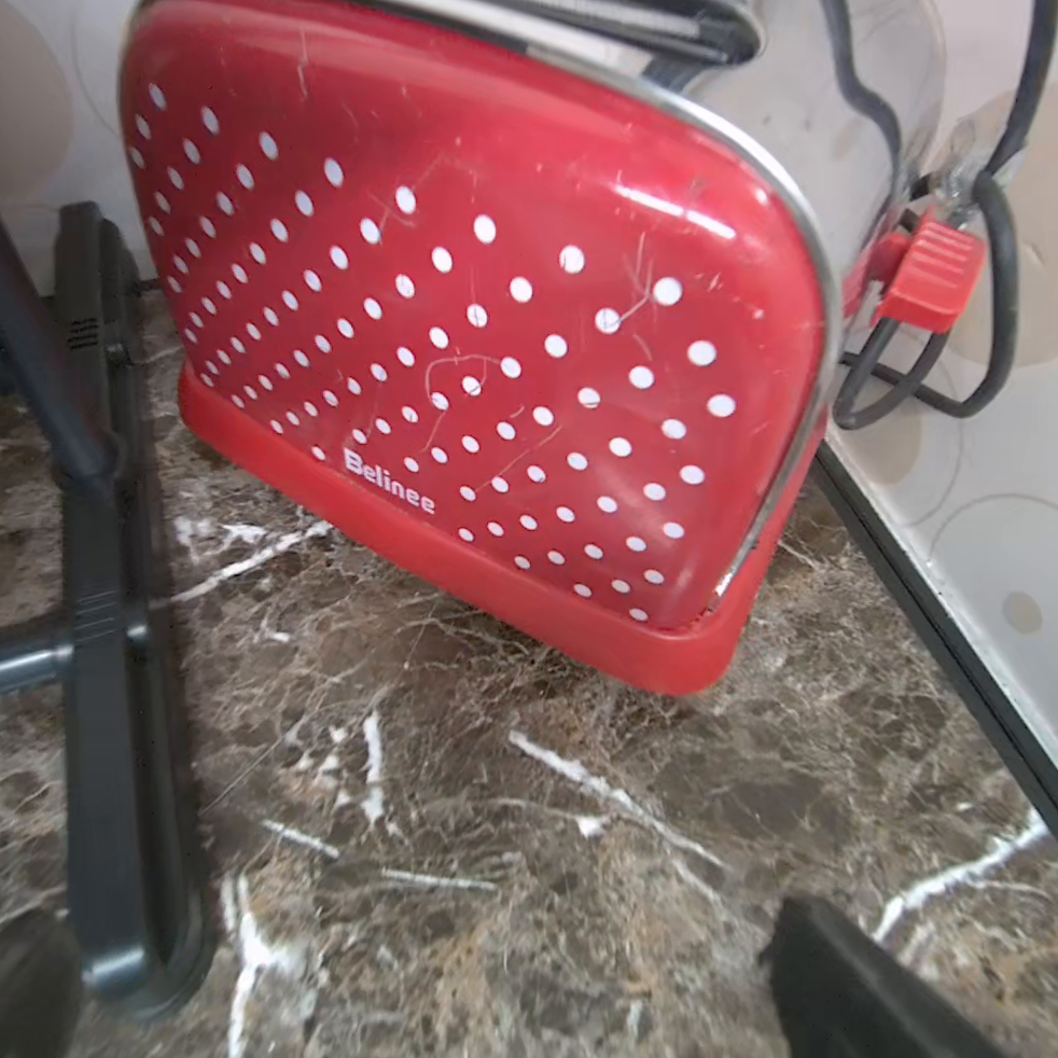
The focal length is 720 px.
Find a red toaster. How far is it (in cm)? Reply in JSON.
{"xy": [517, 180], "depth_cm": 17.4}
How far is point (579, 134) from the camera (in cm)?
16.6
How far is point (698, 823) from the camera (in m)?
0.263
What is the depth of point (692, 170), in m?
0.160
